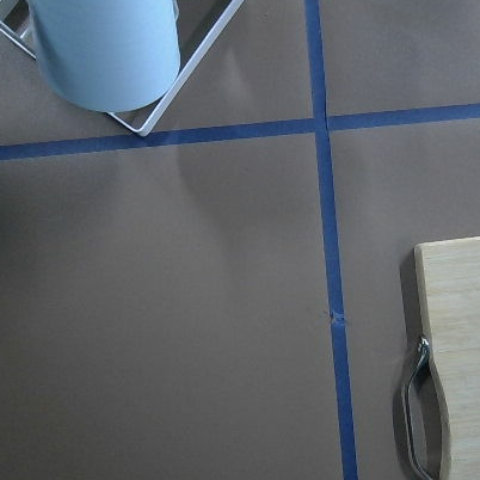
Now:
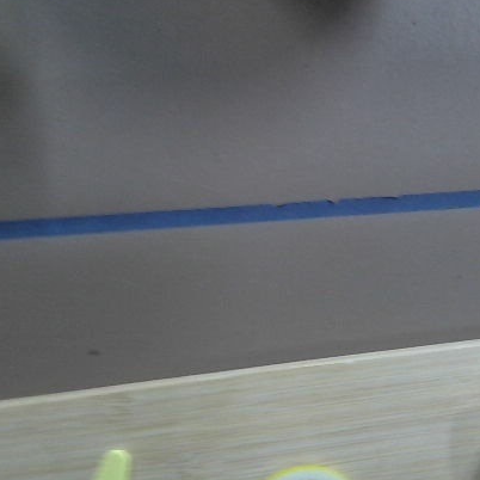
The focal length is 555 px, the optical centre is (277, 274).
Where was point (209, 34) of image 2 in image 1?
out of view
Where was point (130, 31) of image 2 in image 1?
out of view
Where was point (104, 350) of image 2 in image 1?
out of view
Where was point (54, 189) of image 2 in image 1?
out of view
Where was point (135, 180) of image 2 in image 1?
out of view
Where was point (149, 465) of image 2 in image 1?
out of view
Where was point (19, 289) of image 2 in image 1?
[475, 157]
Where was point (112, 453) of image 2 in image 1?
out of view
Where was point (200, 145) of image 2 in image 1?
out of view
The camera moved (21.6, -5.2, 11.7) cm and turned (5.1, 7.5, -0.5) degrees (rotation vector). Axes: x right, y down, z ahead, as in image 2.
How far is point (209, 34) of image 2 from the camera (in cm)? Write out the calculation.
In image 1: out of view, so can't triangulate
Depth ≈ 30.8 cm
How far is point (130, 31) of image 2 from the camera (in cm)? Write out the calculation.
In image 1: out of view, so can't triangulate
Depth ≈ 30.3 cm
